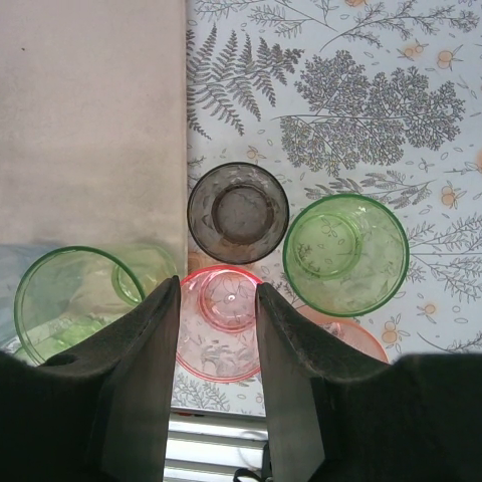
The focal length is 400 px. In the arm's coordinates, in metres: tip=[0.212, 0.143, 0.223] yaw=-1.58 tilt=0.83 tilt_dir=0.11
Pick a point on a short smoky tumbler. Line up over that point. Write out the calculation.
Short smoky tumbler: at (238, 212)
Going straight down, the gripper lands at: (244, 256)
Gap right in the picture: about -0.011 m
Gap up in the picture: about 0.034 m
Picture right, in the arm's axes = (cos(yaw), sin(yaw)) = (cos(-1.58), sin(-1.58)) = (-0.009, -1.000)
Picture up, in the arm's axes = (-sin(yaw), cos(yaw)) = (1.000, -0.009)
Move = gap right * picture right + gap up * picture up = -0.011 * (-0.009, -1.000) + 0.034 * (1.000, -0.009) = (0.034, 0.011) m
Target = tip + move = (0.212, 0.143) + (0.034, 0.011) = (0.246, 0.154) m
Length of the move = sqrt(0.034^2 + 0.011^2) = 0.036 m
Lined up already (within 0.02 m)? 0.036 >= 0.02, so no
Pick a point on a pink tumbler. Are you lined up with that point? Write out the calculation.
Pink tumbler: at (220, 331)
Going straight down, the gripper lands at: (244, 256)
Gap right in the picture: about -0.027 m
Gap up in the picture: about -0.076 m
Picture right, in the arm's axes = (cos(yaw), sin(yaw)) = (cos(-1.58), sin(-1.58)) = (-0.009, -1.000)
Picture up, in the arm's axes = (-sin(yaw), cos(yaw)) = (1.000, -0.009)
Move = gap right * picture right + gap up * picture up = -0.027 * (-0.009, -1.000) + (-0.076) * (1.000, -0.009) = (-0.076, 0.028) m
Target = tip + move = (0.212, 0.143) + (-0.076, 0.028) = (0.136, 0.171) m
Length of the move = sqrt((-0.076)^2 + 0.028^2) = 0.081 m
Lined up (within 0.02 m)? 0.081 >= 0.02, so no
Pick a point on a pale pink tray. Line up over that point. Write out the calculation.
Pale pink tray: at (39, 121)
Going straight down, the gripper lands at: (244, 256)
Gap right in the picture: about -0.198 m
Gap up in the picture: about 0.119 m
Picture right, in the arm's axes = (cos(yaw), sin(yaw)) = (cos(-1.58), sin(-1.58)) = (-0.009, -1.000)
Picture up, in the arm's axes = (-sin(yaw), cos(yaw)) = (1.000, -0.009)
Move = gap right * picture right + gap up * picture up = -0.198 * (-0.009, -1.000) + 0.119 * (1.000, -0.009) = (0.121, 0.197) m
Target = tip + move = (0.212, 0.143) + (0.121, 0.197) = (0.333, 0.340) m
Length of the move = sqrt(0.121^2 + 0.197^2) = 0.231 m
Lined up already (within 0.02 m)? 0.231 >= 0.02, so no
